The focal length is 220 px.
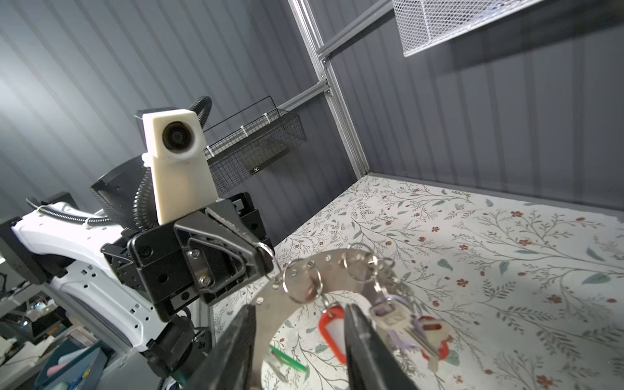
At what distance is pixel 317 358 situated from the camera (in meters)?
0.401

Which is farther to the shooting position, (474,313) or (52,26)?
(52,26)

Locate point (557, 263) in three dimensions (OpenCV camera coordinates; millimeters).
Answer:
(405, 109, 344)

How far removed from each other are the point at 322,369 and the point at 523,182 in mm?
561

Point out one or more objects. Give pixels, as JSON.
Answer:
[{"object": "keyring", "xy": [333, 313]}]

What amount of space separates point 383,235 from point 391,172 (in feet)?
1.137

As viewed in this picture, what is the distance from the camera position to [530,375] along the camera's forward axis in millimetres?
266

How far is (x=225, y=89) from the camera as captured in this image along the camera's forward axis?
2.323ft

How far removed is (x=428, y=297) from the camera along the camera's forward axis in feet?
1.296

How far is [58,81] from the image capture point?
553mm

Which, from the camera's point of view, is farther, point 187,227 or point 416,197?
point 416,197

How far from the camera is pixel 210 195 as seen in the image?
19.2 cm

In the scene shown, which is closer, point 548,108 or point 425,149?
point 548,108

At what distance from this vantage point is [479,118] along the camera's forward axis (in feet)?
1.602

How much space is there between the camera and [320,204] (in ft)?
3.033

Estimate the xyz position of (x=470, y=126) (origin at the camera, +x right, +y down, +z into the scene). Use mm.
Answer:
(400, -140, 515)

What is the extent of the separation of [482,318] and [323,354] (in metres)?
0.265

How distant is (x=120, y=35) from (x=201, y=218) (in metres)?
0.722
